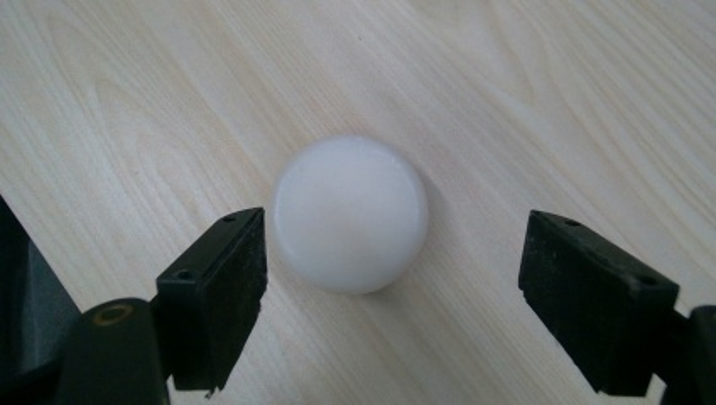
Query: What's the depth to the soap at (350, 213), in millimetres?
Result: Approximately 141 mm.
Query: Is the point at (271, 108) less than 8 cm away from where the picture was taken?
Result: No
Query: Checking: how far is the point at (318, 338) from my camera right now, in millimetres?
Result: Depth: 170 mm.
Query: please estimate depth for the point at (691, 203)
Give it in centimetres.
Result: Roughly 18.1 cm from the viewpoint.
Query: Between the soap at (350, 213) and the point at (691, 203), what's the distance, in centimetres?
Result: Straight line: 17.3 cm.
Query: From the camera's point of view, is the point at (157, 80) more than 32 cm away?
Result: No
